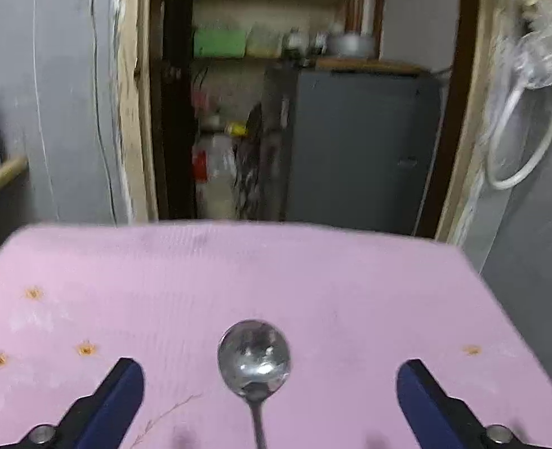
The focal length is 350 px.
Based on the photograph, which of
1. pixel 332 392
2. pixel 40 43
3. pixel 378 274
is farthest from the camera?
pixel 40 43

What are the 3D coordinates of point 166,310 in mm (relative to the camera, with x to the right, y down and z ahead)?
(-74, 57, 220)

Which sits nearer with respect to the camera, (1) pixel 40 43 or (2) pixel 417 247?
(2) pixel 417 247

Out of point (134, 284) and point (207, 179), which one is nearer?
point (134, 284)

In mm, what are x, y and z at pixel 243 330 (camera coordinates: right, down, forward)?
(-19, 60, 188)

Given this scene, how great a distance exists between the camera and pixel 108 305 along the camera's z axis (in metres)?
0.217

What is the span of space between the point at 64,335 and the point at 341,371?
0.180 m

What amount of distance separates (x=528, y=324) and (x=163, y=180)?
2.877 ft

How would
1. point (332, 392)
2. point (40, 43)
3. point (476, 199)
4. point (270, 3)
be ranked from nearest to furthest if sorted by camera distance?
1. point (332, 392)
2. point (40, 43)
3. point (476, 199)
4. point (270, 3)

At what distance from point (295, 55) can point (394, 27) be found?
0.534m

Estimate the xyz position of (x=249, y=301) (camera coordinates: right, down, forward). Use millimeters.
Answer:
(-18, 53, 236)

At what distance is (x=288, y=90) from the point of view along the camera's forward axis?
0.990 metres

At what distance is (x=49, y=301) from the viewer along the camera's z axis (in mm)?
210

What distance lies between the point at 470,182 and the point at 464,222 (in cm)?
10.1

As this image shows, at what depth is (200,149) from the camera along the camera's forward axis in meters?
1.485

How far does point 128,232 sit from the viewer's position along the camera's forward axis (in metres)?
0.290

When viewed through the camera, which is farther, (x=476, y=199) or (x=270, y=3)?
(x=270, y=3)

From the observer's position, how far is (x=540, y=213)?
23.07 inches

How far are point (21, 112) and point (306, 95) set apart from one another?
2.297 ft

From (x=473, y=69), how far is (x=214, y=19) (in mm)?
1428

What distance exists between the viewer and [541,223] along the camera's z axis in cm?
58.2

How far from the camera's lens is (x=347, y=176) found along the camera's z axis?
1042 millimetres

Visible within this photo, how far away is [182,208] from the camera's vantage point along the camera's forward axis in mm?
1467
